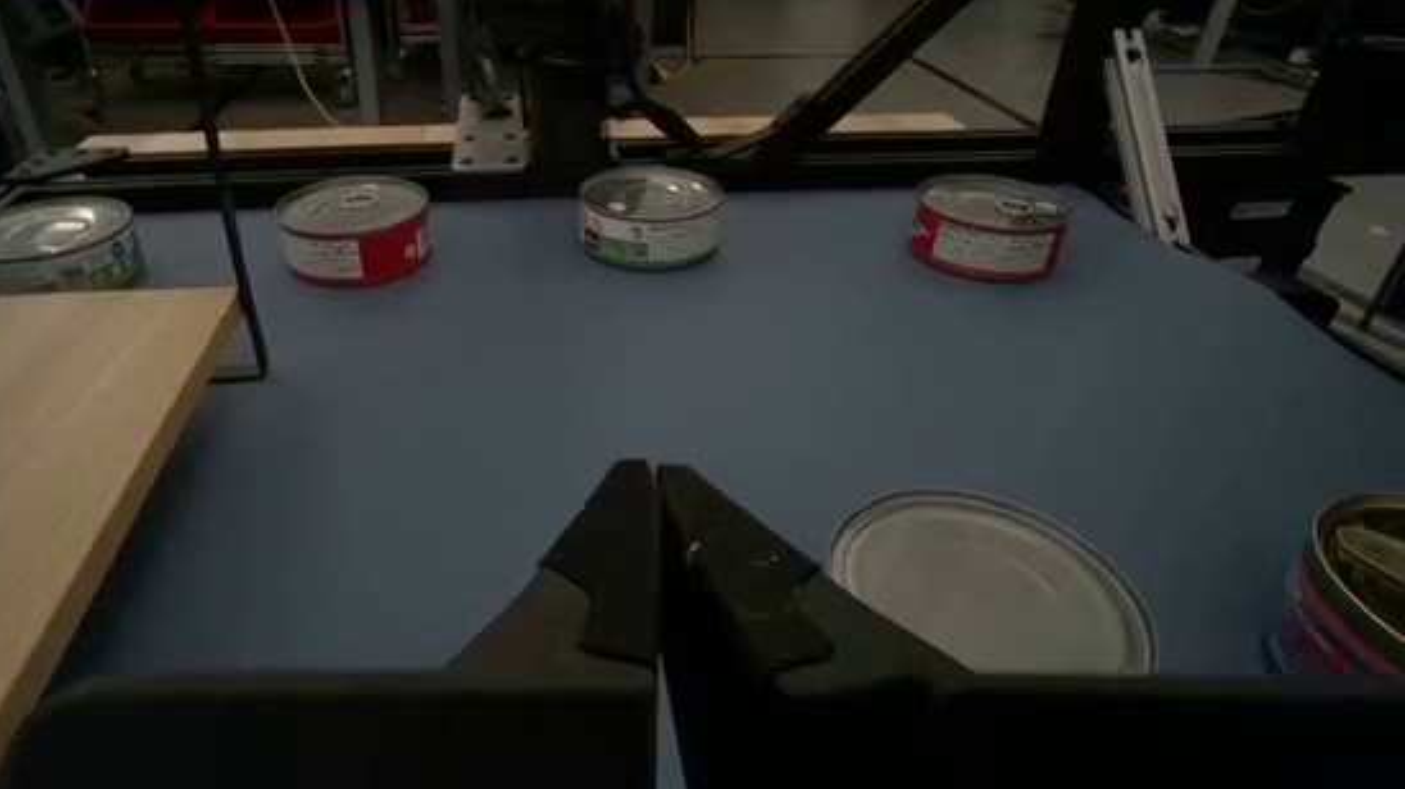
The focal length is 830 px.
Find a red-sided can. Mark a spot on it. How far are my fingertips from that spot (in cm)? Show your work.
Where the fingertips would meet: at (667, 508), depth ≈ 11.0 cm
Red-sided can: at (355, 224), depth ≈ 44.6 cm
Forward = object depth − fingertip depth = 44.6 − 11.0 = 33.6 cm
Right of the fingertips ≈ -13.6 cm
Down from the fingertips ≈ -9.4 cm
Total distance = √(forward² + right² + down²) = √(33.6² + (-13.6)² + (-9.4)²) = 37.4 cm
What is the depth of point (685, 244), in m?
0.467
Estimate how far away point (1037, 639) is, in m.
0.225
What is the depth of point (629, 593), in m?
0.070
